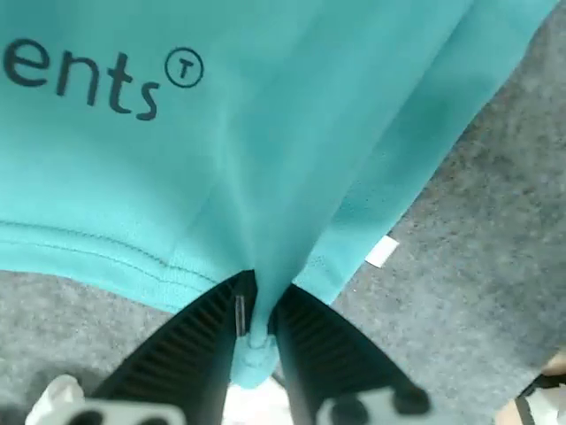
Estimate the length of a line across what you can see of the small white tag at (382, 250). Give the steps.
Physical size ~ 1.4 cm
Edges: (372, 264), (392, 238)
Size in pixels = sqrt((392 - 372)**2 + (264 - 238)**2) = 33 px
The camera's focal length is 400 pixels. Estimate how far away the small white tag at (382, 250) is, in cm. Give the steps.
Depth = focal length * physical size / size in pixels = 400 * 1.4 / 33 = 17.0 cm
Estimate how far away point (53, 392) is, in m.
0.165
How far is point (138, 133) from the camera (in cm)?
12.8
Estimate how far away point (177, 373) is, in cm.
8.8
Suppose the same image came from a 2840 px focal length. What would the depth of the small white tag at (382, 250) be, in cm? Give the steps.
Depth = focal length * physical size / size in pixels = 2840 * 1.4 / 33 = 120.5 cm
